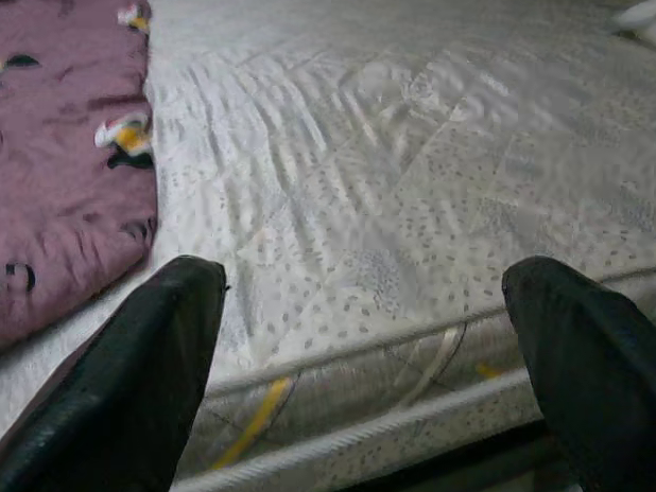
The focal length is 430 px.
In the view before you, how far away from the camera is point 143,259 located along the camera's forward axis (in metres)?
0.400

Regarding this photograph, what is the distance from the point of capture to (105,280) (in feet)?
1.202

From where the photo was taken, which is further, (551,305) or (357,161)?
(357,161)

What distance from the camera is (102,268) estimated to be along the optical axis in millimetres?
365

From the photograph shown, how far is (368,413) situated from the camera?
1.130 feet

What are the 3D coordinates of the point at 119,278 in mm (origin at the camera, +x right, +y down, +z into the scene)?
(-183, 28, 381)

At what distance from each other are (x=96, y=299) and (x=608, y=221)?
0.503 m

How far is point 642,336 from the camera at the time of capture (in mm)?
65

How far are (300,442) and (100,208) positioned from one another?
0.930ft

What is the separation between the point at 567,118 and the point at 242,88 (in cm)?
48.7

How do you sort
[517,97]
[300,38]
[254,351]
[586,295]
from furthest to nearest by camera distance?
[300,38], [517,97], [254,351], [586,295]

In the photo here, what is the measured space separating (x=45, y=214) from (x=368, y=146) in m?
0.362

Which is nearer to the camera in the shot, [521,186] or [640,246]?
[640,246]

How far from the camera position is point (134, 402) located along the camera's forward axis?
61mm

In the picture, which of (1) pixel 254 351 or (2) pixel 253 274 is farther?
(2) pixel 253 274

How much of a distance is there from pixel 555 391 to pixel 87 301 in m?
0.372

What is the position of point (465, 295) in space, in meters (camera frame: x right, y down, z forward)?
(0.121, 0.043, 0.376)

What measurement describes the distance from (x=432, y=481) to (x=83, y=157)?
536mm

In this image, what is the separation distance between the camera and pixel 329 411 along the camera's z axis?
333 mm

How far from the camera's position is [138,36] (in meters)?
0.794

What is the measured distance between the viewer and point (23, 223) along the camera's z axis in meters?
0.361

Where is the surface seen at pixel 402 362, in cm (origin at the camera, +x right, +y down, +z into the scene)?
(6.0, 9.2, 34.1)

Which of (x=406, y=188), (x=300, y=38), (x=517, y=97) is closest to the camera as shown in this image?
(x=406, y=188)
